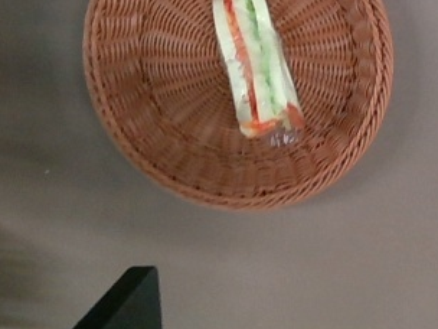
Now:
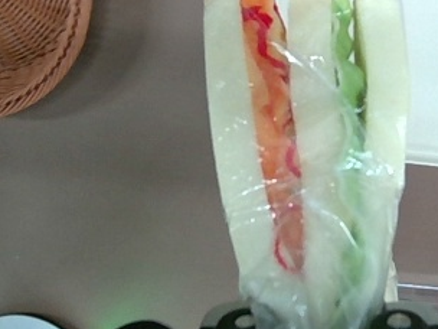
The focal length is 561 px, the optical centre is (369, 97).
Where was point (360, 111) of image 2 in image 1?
out of view
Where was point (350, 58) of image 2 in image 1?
out of view
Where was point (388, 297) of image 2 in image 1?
on the gripper
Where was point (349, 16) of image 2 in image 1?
out of view
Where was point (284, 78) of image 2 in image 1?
out of view
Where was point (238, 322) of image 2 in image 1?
on the gripper
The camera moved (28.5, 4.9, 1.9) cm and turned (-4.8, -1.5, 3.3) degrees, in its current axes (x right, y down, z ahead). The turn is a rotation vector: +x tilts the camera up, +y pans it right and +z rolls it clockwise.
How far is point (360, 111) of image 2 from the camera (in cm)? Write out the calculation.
In image 1: out of view, so can't triangulate
Depth ≈ 14.9 cm
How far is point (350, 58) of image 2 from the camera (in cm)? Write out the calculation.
In image 1: out of view, so can't triangulate
Depth ≈ 16.0 cm
